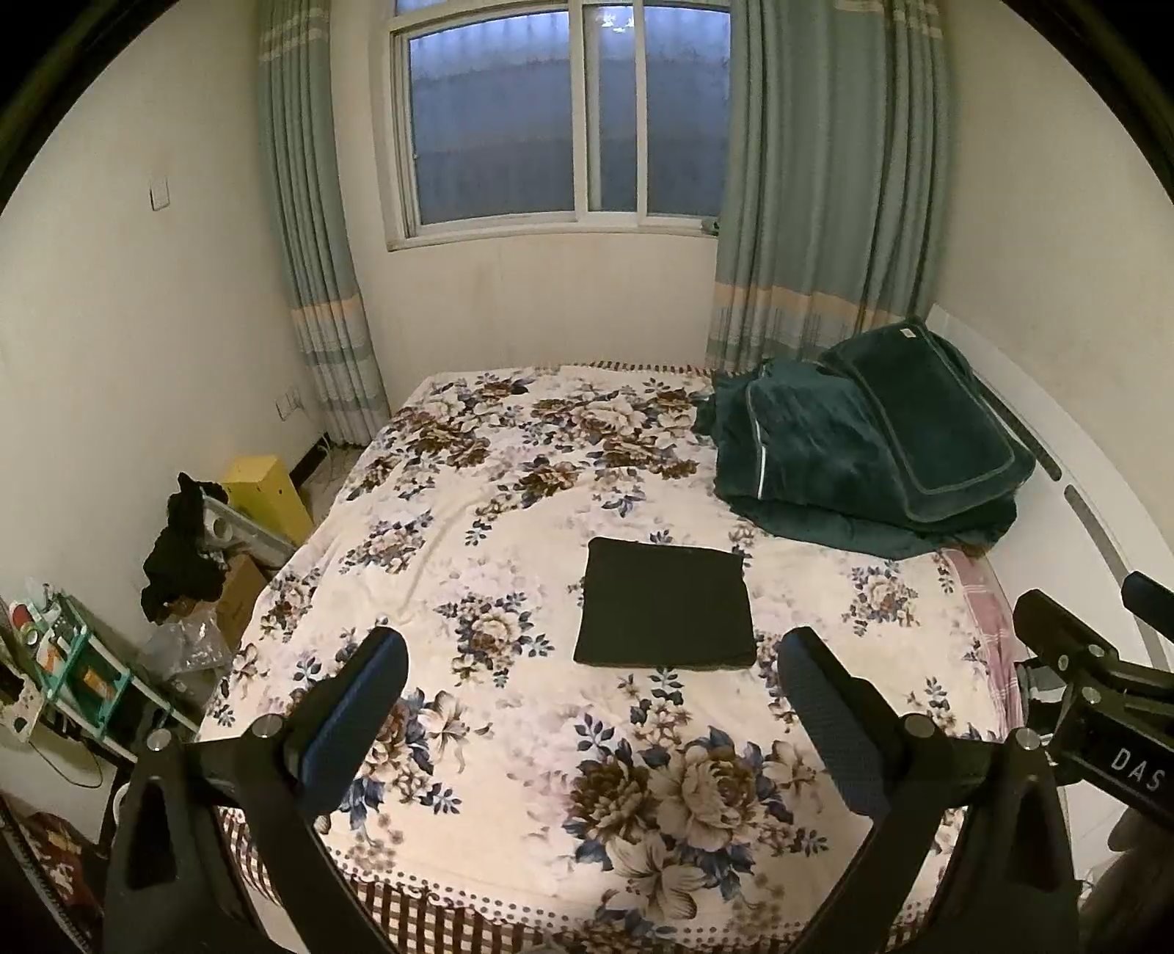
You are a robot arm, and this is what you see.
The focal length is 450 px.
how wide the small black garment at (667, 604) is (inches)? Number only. 12.7
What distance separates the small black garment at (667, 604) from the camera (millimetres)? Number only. 822
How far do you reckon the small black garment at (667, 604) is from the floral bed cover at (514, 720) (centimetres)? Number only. 35.2
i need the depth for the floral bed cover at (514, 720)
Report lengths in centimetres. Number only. 65.7
